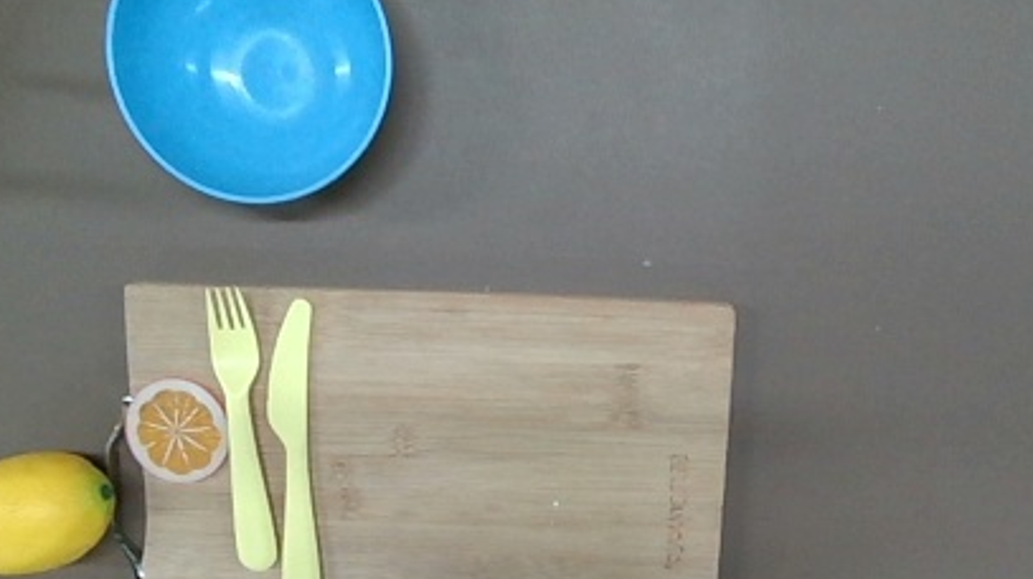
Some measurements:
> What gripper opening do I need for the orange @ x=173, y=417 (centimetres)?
5.5 centimetres
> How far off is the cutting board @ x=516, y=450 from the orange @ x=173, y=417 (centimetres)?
18.8 centimetres
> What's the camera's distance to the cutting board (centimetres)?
54.7 centimetres
